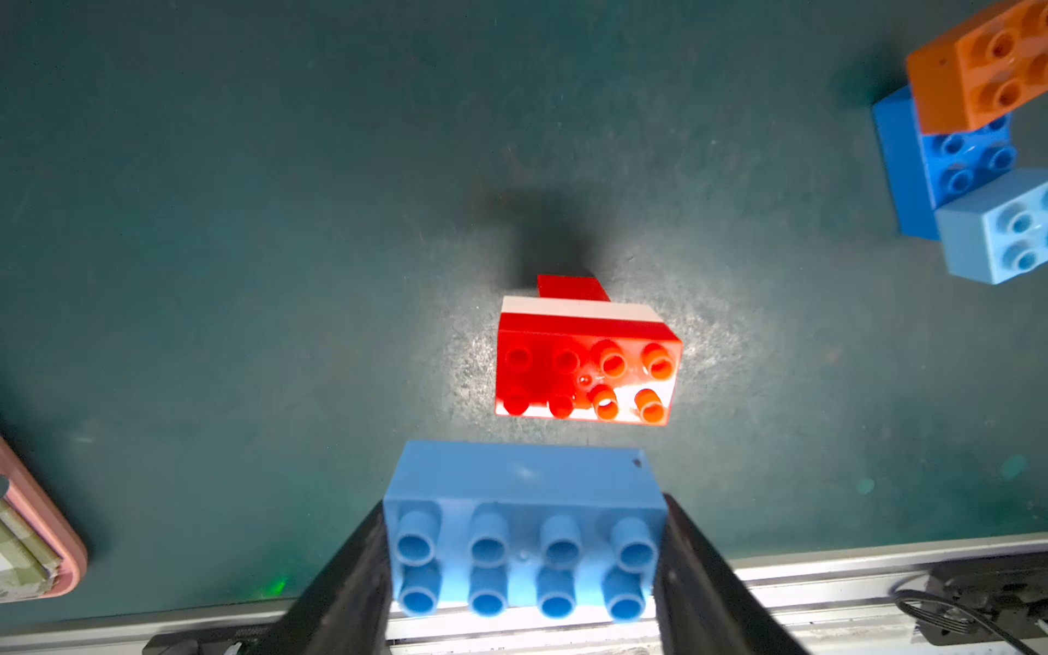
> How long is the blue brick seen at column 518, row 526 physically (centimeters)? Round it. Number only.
6
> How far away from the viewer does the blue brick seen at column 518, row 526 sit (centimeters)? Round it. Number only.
8
